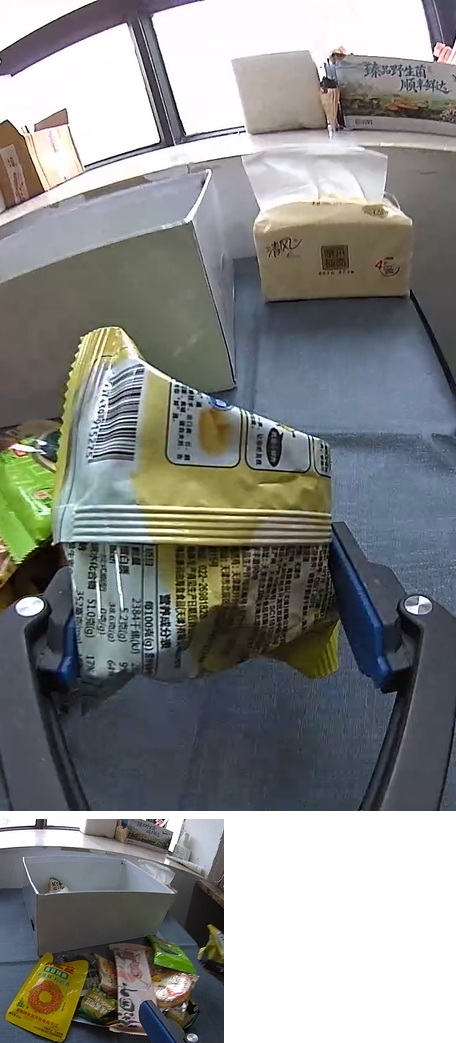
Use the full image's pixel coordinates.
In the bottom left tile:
camera range to the long pink pack seen at x=131, y=985: 23.3 centimetres
the surface at x=19, y=939 camera range: 29.0 centimetres
estimated depth of the green pack seen at x=170, y=954: 28.5 centimetres
the yellow pouch seen at x=49, y=996 distance to camera: 20.4 centimetres
nearest pick (the surface at x=101, y=1028, the surface at x=143, y=908): the surface at x=101, y=1028
